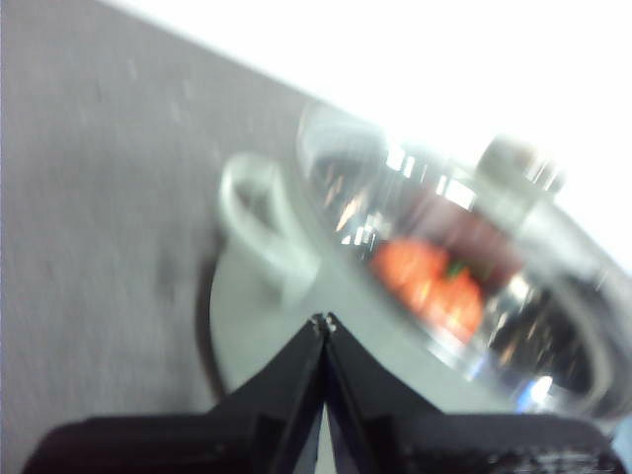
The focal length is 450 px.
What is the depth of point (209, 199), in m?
0.398
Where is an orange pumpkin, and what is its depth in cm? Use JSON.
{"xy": [430, 284], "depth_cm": 28.8}
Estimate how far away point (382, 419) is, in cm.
6.2
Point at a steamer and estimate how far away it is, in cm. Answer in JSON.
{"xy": [268, 327], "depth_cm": 22.7}
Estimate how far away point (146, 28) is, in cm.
61.6
